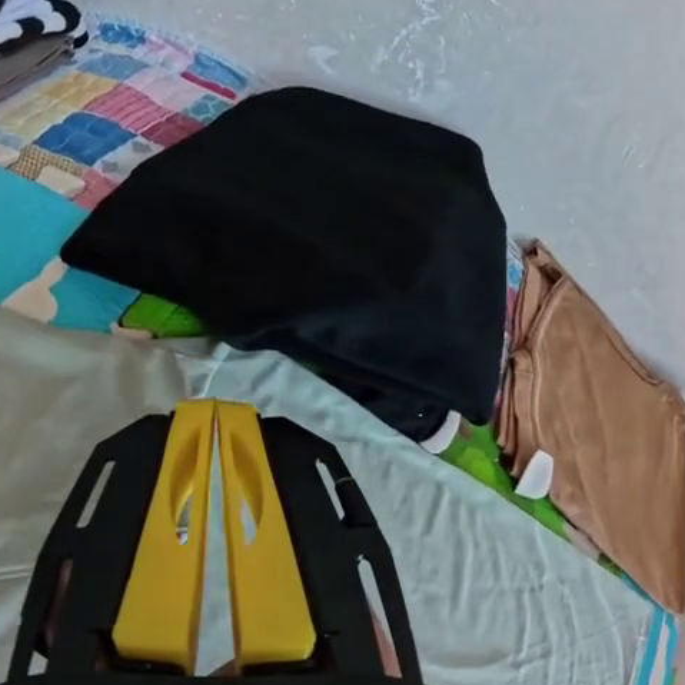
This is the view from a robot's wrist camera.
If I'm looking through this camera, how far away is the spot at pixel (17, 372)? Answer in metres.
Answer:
0.217 m.
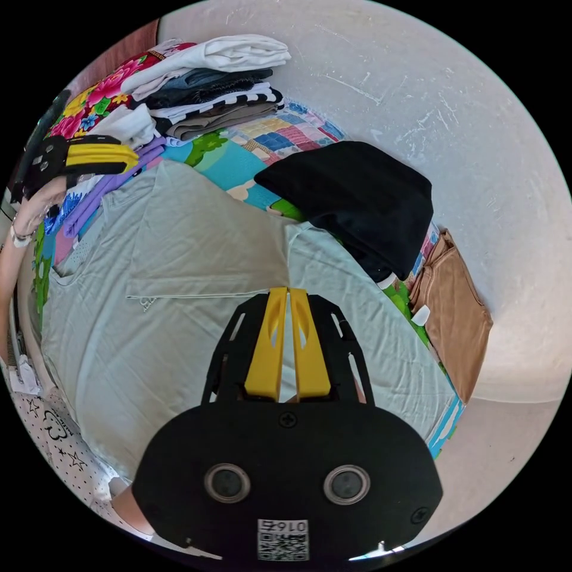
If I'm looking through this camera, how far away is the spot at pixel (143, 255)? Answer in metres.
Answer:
0.248 m.
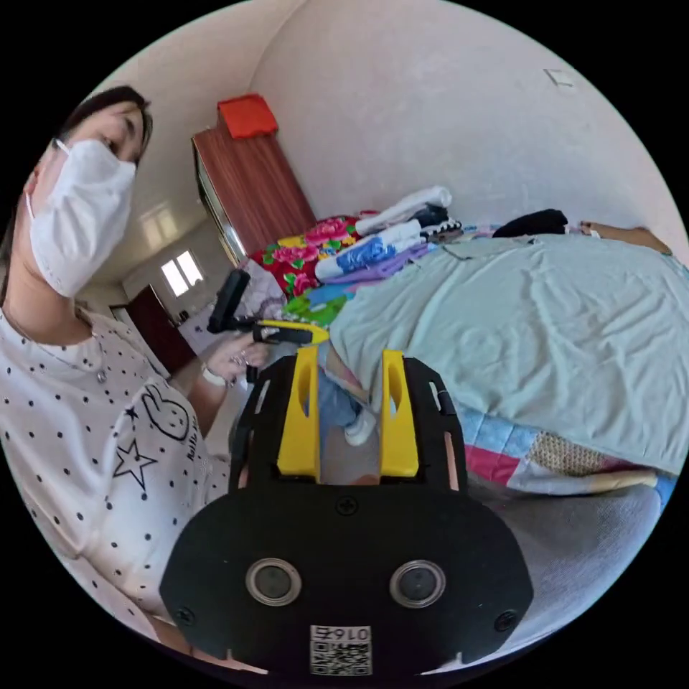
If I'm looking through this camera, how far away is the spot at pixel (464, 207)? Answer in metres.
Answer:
0.945 m.
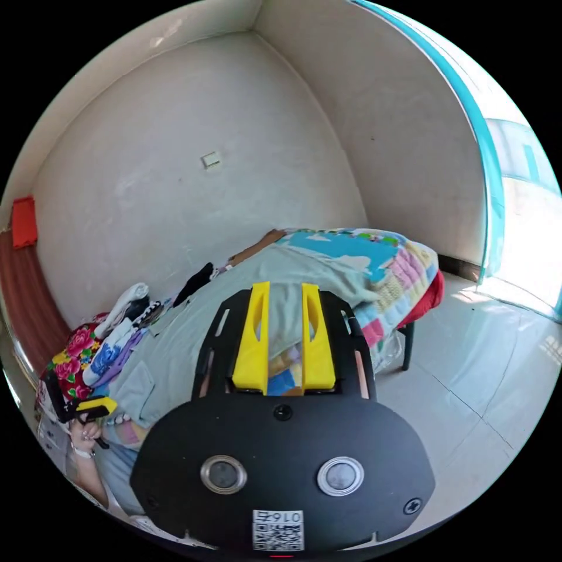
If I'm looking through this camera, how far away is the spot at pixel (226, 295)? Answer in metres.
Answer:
0.665 m.
